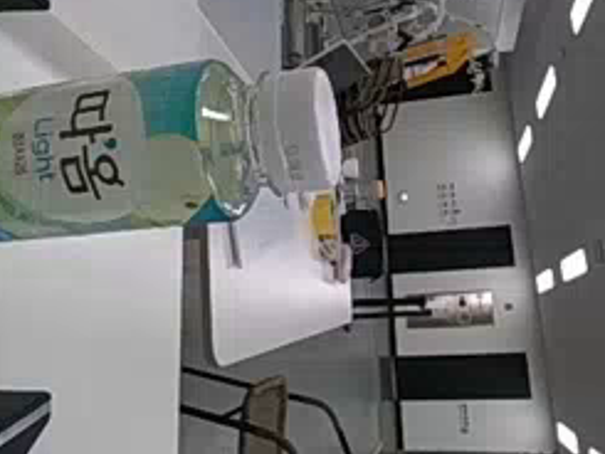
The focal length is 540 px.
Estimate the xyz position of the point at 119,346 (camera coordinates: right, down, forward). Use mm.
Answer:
(-122, 80, 363)

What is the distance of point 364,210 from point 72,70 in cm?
155.4

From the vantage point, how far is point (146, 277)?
0.405 metres

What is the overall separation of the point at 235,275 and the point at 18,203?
2.297 feet

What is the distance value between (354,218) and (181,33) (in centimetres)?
152.3

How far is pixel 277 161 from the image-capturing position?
163 millimetres

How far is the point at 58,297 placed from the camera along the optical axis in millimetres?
307

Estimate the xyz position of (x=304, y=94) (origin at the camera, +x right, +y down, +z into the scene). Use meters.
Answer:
(0.001, -0.040, 0.161)

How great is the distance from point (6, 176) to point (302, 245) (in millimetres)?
1129

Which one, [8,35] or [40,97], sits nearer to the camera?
[40,97]

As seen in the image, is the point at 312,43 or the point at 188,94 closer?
the point at 188,94

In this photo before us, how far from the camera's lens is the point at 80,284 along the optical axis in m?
0.326

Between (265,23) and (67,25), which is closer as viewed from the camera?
(67,25)

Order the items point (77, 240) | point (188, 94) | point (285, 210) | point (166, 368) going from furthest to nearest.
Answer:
point (285, 210) → point (166, 368) → point (77, 240) → point (188, 94)

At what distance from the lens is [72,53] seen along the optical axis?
33.3 cm

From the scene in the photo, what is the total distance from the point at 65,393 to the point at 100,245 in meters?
0.092

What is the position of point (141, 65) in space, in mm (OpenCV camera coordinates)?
(-114, -115, 374)

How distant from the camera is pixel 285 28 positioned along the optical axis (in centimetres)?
394.9

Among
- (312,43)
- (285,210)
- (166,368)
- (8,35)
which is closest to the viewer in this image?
(8,35)

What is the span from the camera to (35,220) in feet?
0.589

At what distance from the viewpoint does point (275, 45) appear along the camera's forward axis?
48.7cm

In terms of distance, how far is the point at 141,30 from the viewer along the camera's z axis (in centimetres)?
33.0

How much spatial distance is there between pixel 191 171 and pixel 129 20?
0.682 ft
